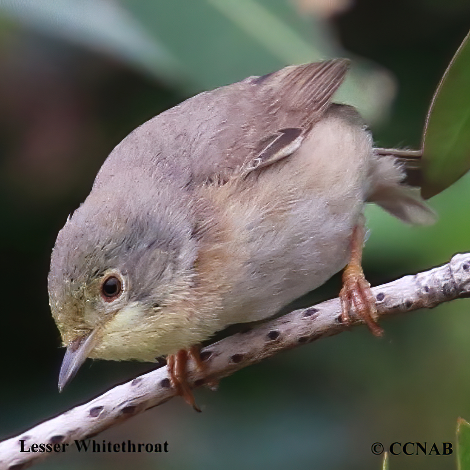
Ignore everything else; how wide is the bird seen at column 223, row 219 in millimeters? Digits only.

58

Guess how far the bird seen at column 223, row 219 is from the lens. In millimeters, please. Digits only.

177

